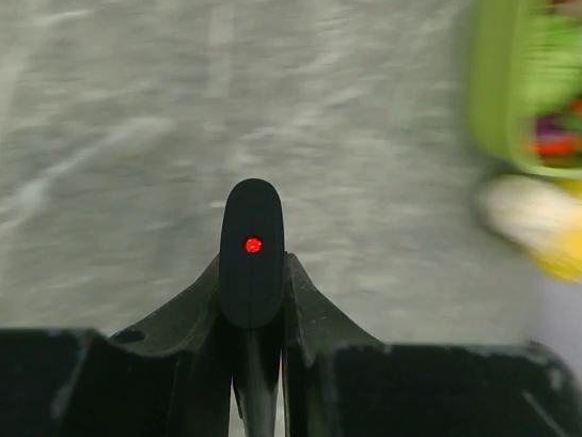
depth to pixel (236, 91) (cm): 29.7
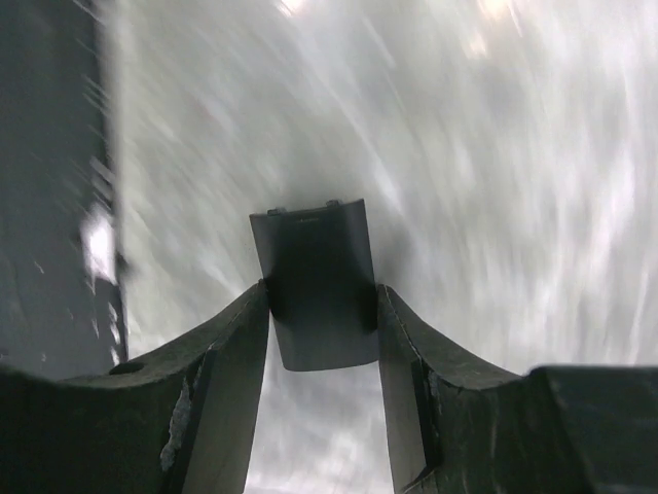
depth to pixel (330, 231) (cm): 12.4
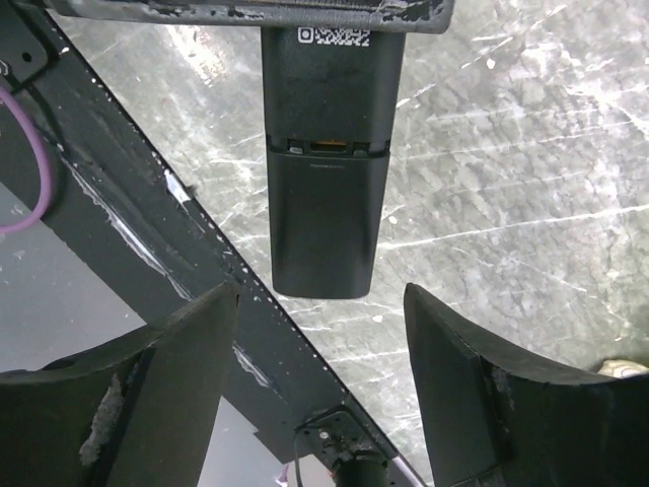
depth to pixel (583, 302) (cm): 40.1
